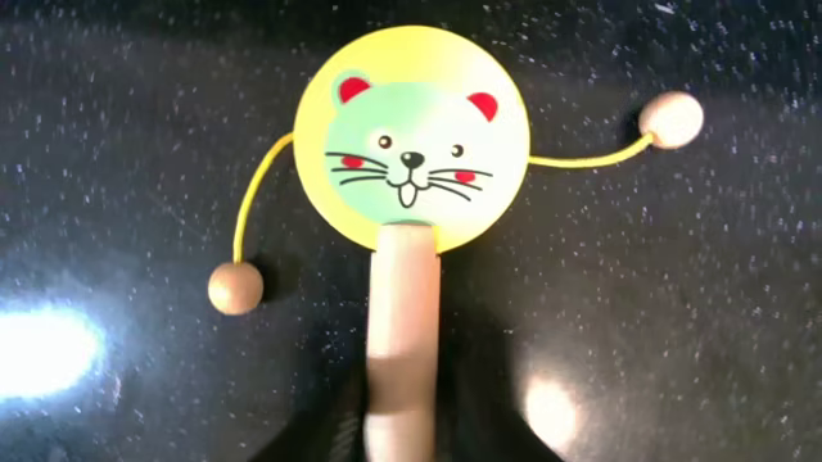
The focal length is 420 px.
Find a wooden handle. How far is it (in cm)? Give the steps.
Location: (403, 307)
Edge pixels: (368, 342), (437, 345)
Apparent size = √((437 - 368)² + (345 - 342)²) = 69 px
Real size ≈ 1.4 cm
Depth = focal length × real size / apparent size = 420 × 1.4 / 69 = 8.5 cm
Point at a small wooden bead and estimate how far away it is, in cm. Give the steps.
Location: (672, 117)
Edge pixels: (652, 100), (691, 139)
Apparent size = √((691 - 652)² + (139 - 100)²) = 55 px
Real size ≈ 1.2 cm
Depth = focal length × real size / apparent size = 420 × 1.2 / 55 = 9.2 cm
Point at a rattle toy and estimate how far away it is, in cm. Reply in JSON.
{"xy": [409, 139], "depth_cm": 8.6}
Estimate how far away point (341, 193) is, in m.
0.09
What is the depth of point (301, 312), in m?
0.10
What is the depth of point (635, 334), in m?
0.10
